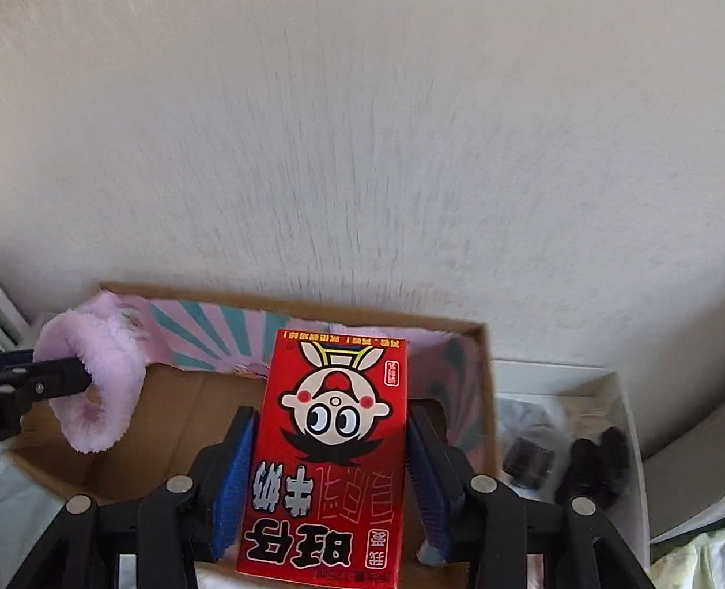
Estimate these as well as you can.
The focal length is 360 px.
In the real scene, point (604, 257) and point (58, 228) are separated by 0.42 metres, point to point.
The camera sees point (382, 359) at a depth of 0.12 metres.
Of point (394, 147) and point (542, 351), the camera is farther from point (542, 351).
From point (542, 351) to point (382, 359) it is 0.20 metres.
